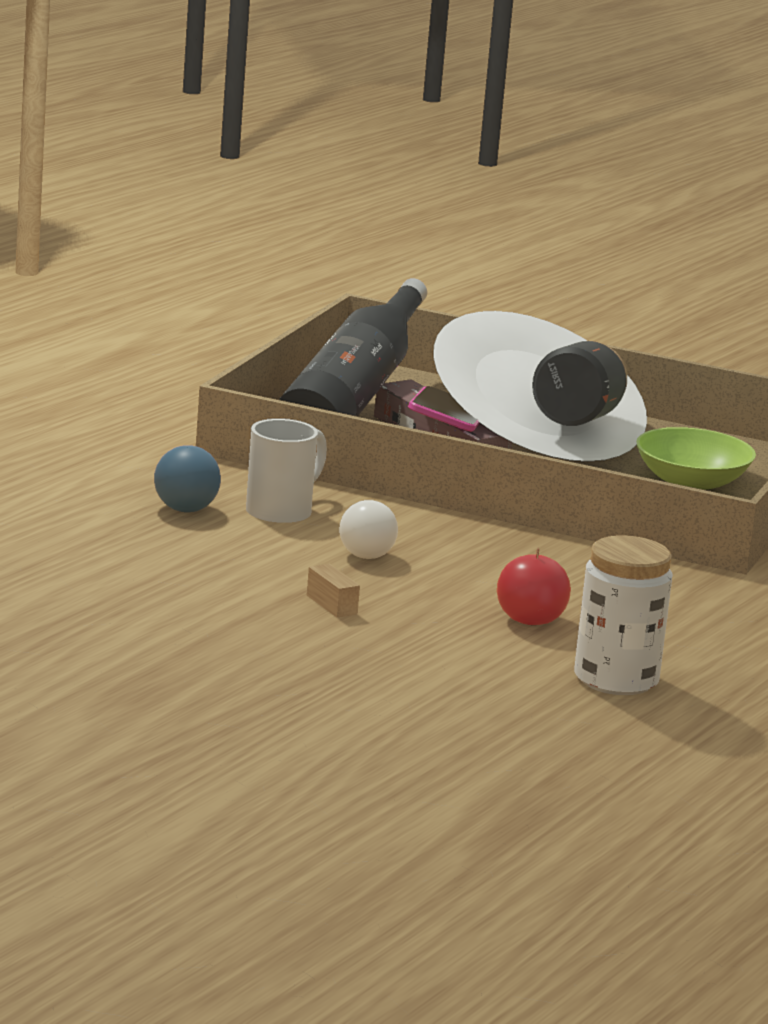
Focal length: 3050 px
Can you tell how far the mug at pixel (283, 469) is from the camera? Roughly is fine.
3.0 m

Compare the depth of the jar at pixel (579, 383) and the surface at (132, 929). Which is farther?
the jar at pixel (579, 383)

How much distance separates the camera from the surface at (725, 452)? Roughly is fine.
3.3 m

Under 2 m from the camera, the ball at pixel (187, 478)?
no

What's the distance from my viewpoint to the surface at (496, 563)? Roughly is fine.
3.0 m

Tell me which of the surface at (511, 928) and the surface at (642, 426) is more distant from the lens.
the surface at (642, 426)

